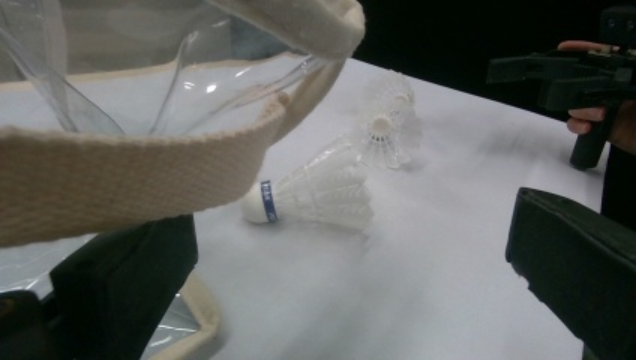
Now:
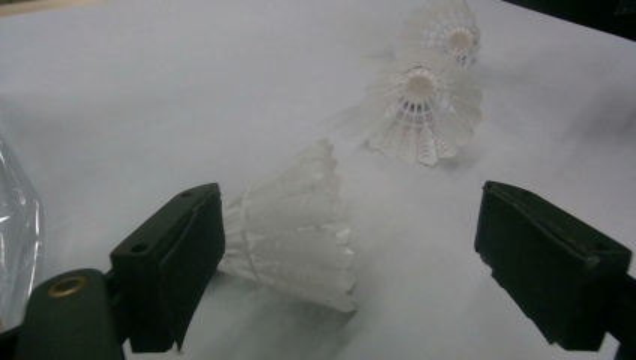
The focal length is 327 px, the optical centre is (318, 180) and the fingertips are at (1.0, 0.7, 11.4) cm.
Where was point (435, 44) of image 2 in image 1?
[385, 102]
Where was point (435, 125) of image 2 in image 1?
[394, 146]
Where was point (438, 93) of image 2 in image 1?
[394, 128]
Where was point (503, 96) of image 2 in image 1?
[433, 133]
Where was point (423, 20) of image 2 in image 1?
[376, 87]
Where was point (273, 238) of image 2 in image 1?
[333, 193]
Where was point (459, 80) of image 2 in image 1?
[407, 117]
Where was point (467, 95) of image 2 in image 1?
[413, 124]
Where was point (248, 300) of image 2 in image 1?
[303, 235]
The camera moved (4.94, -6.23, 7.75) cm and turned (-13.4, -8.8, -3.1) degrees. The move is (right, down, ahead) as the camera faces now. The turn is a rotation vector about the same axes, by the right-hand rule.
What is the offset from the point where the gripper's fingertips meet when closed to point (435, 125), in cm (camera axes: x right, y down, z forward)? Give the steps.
Same point in image 1: (394, 146)
Lens distortion: small
With the camera's turn undone = (394, 146) rotated by (13.4, 8.8, 3.1) degrees = (460, 67)
Disparity in y = 67 - 125 = -58 px
Pixels from centre = 67 - 180 = -113 px
Depth = (focal length * move down - pixels from centre * move ahead) / disparity = (327 * (-6.23) - (-113) * 7.75) / (-58) = (-2037.21 - (-875.75)) / (-58) = -1161.46 / (-58) = 20.0 cm
Right of the camera = (x - centre x) * depth / focal length = (435 - 318) * 20.0 / 327 = 7.2 cm
Down from the camera = (y - centre y) * depth / focal length = (125 - 180) * 20.0 / 327 = -3.4 cm
From the fingertips = (right, down, depth) - fingertips = (7.2, -3.4, 20.0) - (1.0, 0.7, 11.4) = (6.2, -4.1, 8.6) cm
Would the fingertips close on that exact spot? no
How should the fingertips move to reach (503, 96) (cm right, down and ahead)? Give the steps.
Same point in image 1: (433, 133)
Lens distortion: small
With the camera's turn undone = (433, 133) rotated by (13.4, 8.8, 3.1) degrees = (508, 53)
Disparity in y = 53 - 96 = -43 px
Pixels from centre = 53 - 180 = -127 px
Depth = (focal length * move down - pixels from centre * move ahead) / disparity = (327 * (-6.23) - (-127) * 7.75) / (-43) = (-2037.21 - (-984.25)) / (-43) = -1052.96 / (-43) = 24.5 cm
Right of the camera = (x - centre x) * depth / focal length = (503 - 318) * 24.5 / 327 = 13.9 cm
Down from the camera = (y - centre y) * depth / focal length = (96 - 180) * 24.5 / 327 = -6.3 cm
From the fingertips = (right, down, depth) - fingertips = (13.9, -6.3, 24.5) - (1.0, 0.7, 11.4) = (12.9, -7.0, 13.1) cm
Would the fingertips close on that exact spot? no
